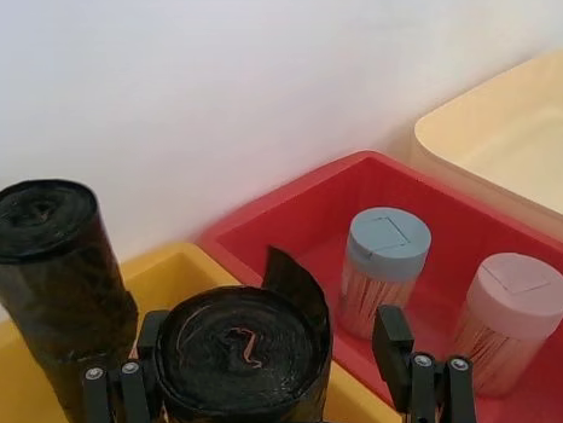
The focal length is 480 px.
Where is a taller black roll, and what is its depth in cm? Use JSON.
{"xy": [39, 247], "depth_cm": 15.8}
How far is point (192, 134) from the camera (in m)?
0.275
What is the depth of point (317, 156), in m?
0.374
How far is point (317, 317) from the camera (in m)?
0.137
